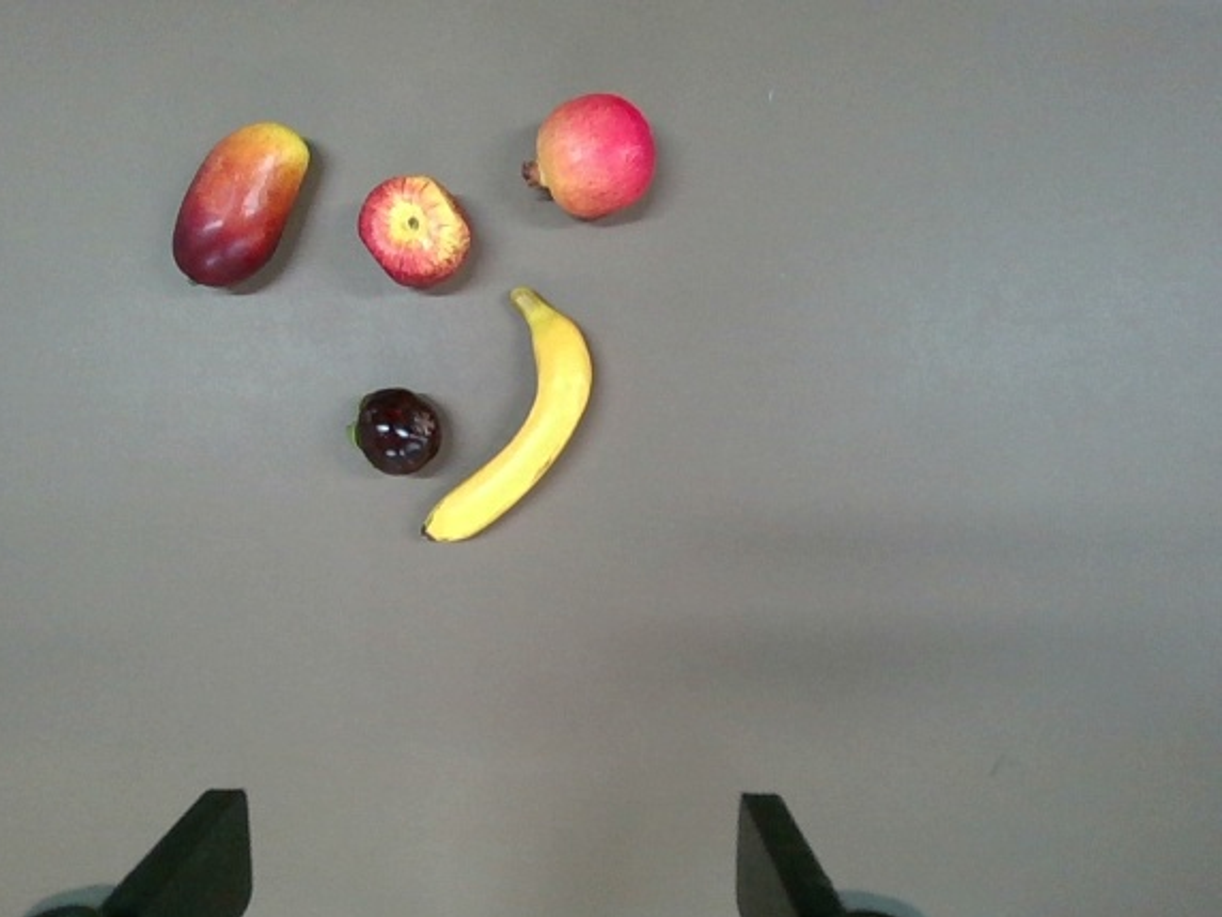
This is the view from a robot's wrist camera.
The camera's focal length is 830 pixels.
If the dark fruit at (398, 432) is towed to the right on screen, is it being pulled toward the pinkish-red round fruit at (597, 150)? yes
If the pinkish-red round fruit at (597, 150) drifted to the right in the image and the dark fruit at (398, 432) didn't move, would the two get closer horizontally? no
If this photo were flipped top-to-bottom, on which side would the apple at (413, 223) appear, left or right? left
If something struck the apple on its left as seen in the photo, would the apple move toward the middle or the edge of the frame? the middle
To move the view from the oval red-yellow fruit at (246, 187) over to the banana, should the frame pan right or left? right
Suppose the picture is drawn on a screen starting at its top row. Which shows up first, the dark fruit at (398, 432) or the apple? the apple
